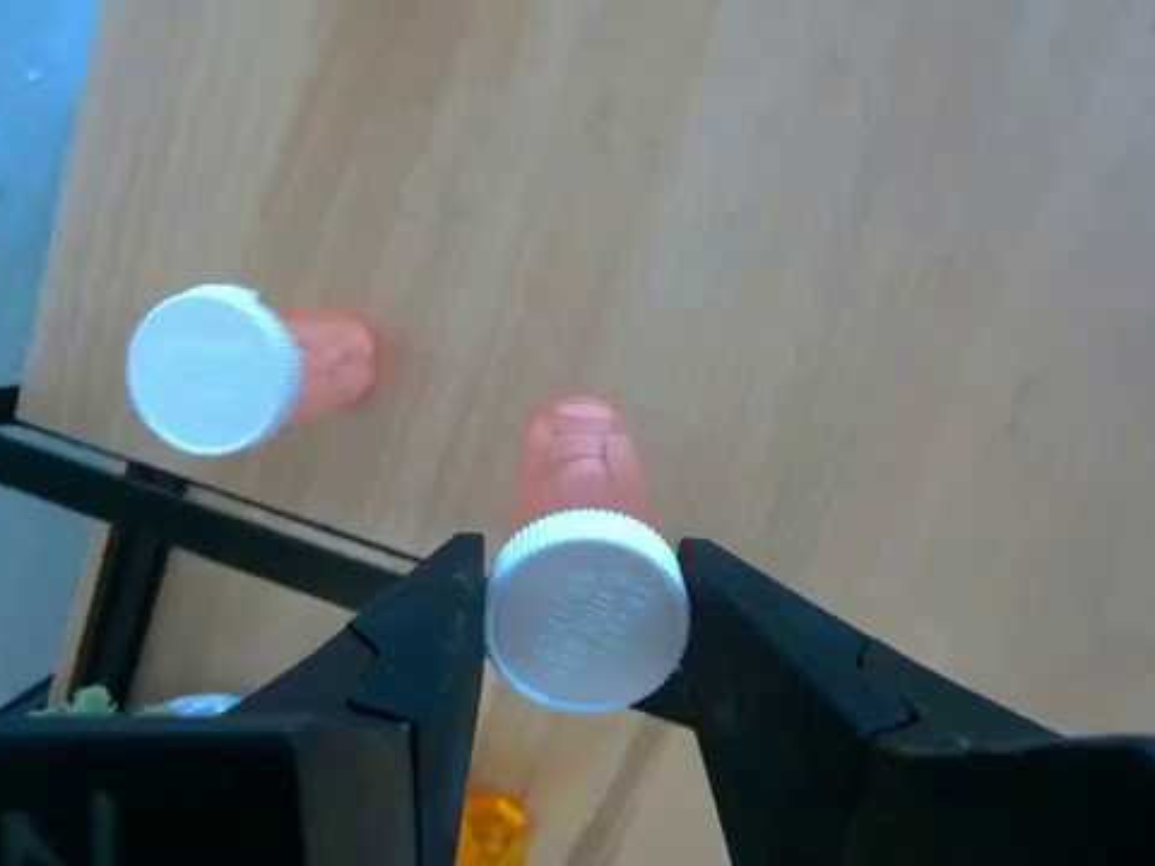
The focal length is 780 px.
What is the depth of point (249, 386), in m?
0.12
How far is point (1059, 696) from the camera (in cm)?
31.8
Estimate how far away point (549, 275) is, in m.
0.17
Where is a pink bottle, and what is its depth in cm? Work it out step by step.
Position in the image: (239, 369)
Edges: (252, 289), (252, 446)
Apparent span = 446 - 289 = 157 px
Real span ≈ 2.5 cm
Distance = focal length · real span / apparent span = 780 · 2.5 / 157 = 12.4 cm
